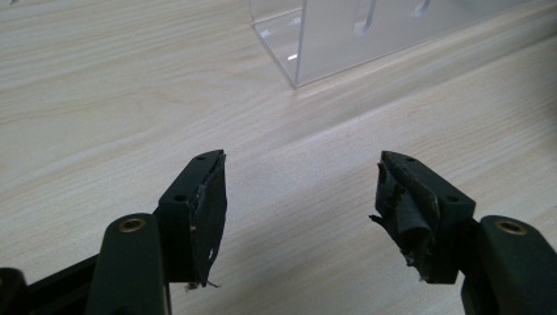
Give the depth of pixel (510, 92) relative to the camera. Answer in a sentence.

Looking through the camera, pixel (510, 92) is about 19.4 centimeters away.

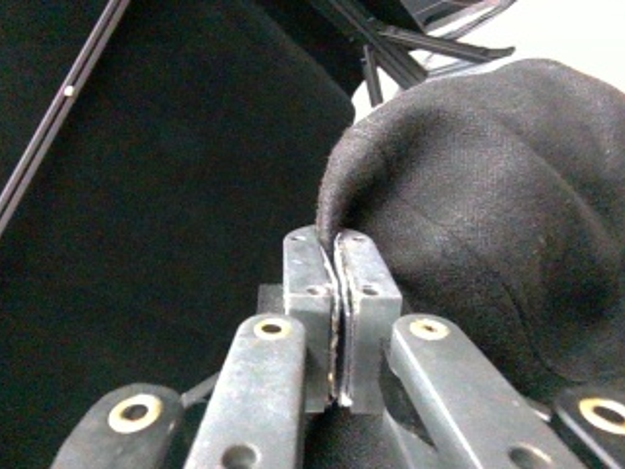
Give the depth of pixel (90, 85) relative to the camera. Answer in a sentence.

Looking through the camera, pixel (90, 85) is about 108.4 centimeters away.

